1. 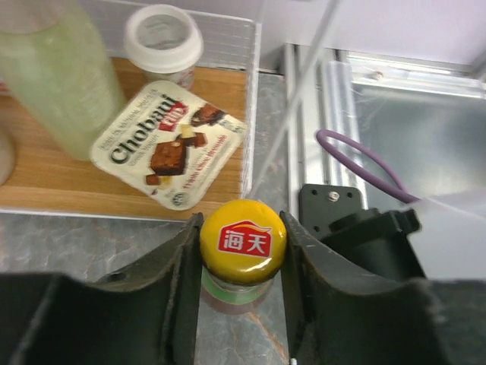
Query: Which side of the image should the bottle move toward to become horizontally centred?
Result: Right
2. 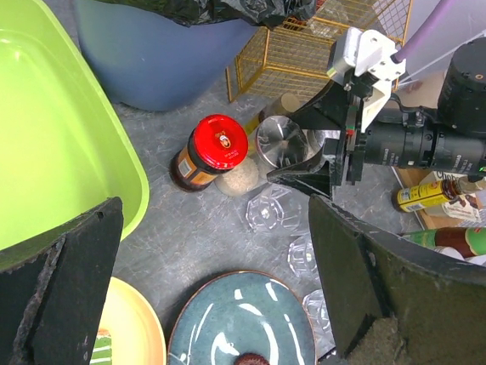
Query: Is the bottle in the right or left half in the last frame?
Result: Right
